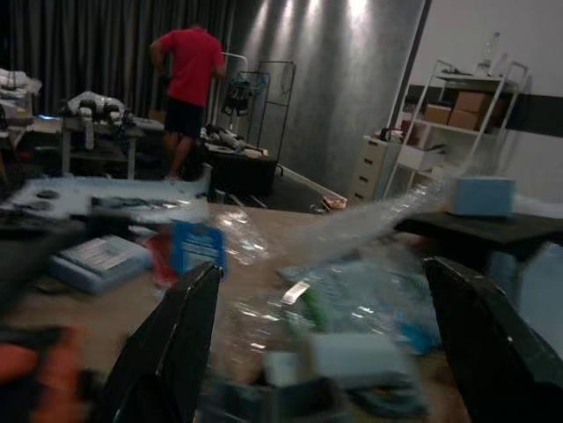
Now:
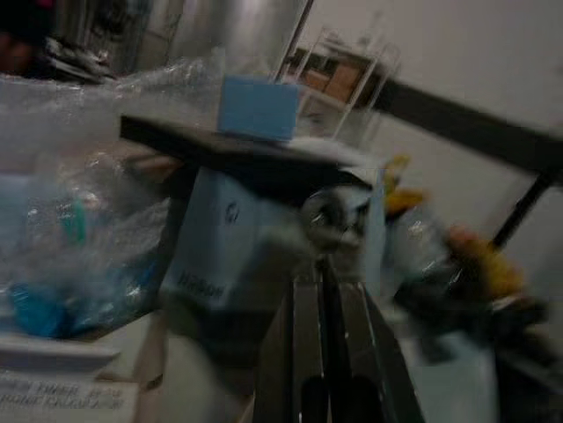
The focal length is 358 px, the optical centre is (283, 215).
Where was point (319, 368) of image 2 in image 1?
on the gripper
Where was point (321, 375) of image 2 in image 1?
on the gripper
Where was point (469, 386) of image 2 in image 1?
out of view
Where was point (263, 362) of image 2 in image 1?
on the gripper
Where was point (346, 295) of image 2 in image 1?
on the gripper
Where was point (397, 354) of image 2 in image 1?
on the gripper
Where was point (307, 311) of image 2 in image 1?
on the gripper
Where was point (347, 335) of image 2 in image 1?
on the gripper
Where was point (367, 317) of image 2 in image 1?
on the gripper
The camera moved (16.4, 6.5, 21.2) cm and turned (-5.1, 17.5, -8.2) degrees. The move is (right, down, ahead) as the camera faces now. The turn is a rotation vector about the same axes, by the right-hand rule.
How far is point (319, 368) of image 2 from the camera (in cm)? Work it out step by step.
In image 1: it moves with the camera, so can't triangulate
Depth: about 6.8 cm
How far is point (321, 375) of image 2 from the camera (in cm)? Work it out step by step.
In image 1: it moves with the camera, so can't triangulate
Depth: about 6.7 cm
